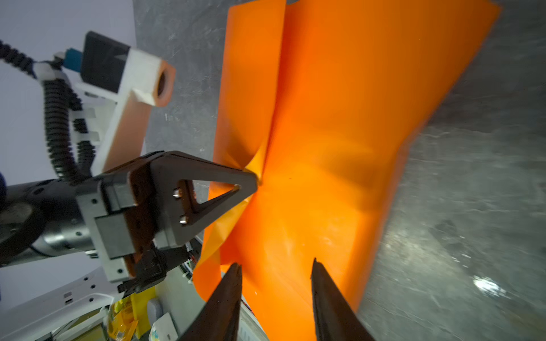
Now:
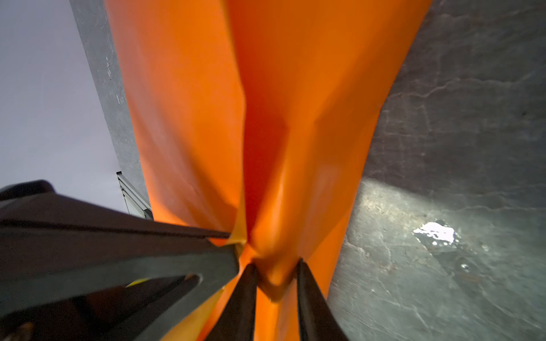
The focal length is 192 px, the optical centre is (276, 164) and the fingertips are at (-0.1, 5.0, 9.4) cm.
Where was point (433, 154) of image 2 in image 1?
[442, 173]
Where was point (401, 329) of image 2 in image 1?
[419, 311]
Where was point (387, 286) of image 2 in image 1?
[408, 274]
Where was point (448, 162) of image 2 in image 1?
[452, 180]
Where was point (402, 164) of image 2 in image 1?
[421, 180]
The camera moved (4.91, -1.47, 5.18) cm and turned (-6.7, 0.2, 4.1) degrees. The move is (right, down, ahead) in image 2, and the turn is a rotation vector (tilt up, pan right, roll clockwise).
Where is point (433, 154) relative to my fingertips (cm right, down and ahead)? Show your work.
Same point in image 1: (442, 173)
Lens distortion: small, but non-square pixels can throw off triangulation
Depth by eye ≈ 9.7 cm
Right of the camera = (x - centre x) * depth / focal length = (433 - 276) * 9.7 / 192 = 7.9 cm
Down from the camera = (y - centre y) * depth / focal length = (154 - 164) * 9.7 / 192 = -0.5 cm
Offset = (right, down, depth) - fingertips = (7.9, -0.5, 9.7) - (-0.1, 5.0, 9.4) = (8.0, -5.5, 0.3) cm
Between the fingers? no
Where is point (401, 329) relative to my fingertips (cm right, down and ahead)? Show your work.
Same point in image 1: (419, 311)
Lens distortion: small
With the camera's turn undone = (419, 311) rotated by (6.7, -0.2, -4.1) degrees = (416, 268)
Disparity in y = 268 - 329 = -61 px
Pixels from centre = 268 - 164 = 104 px
Depth = (focal length * move down - pixels from centre * move ahead) / disparity = (192 * (-1.47) - 104 * 5.18) / (-61) = (-282.24 - 538.72) / (-61) = -820.96 / (-61) = 13.5 cm
Right of the camera ≈ 8.9 cm
Down from the camera ≈ 11.0 cm
Offset = (right, down, depth) - fingertips = (8.9, 11.0, 13.5) - (-0.1, 5.0, 9.4) = (9.0, 6.0, 4.1) cm
Between the fingers? no
